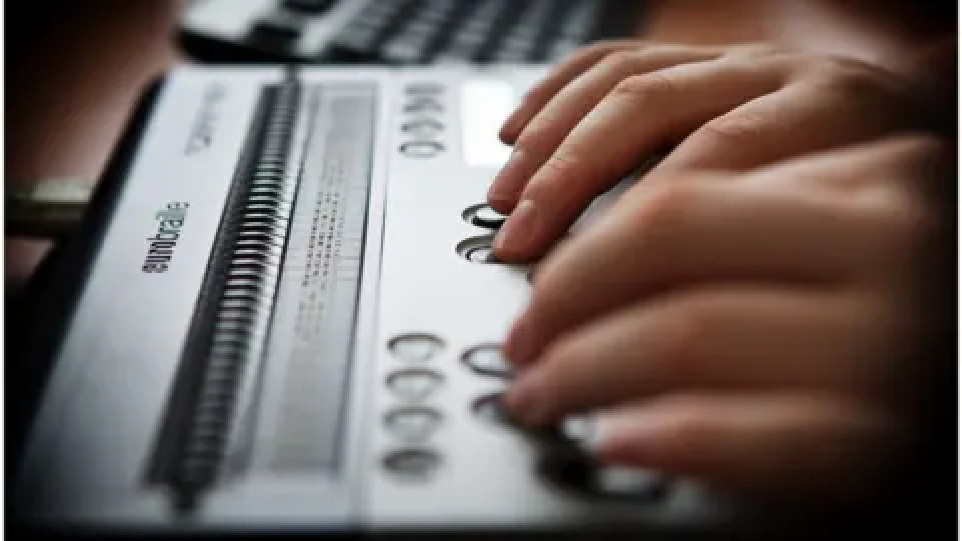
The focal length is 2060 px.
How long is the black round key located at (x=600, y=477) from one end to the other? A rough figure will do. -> 3 cm.
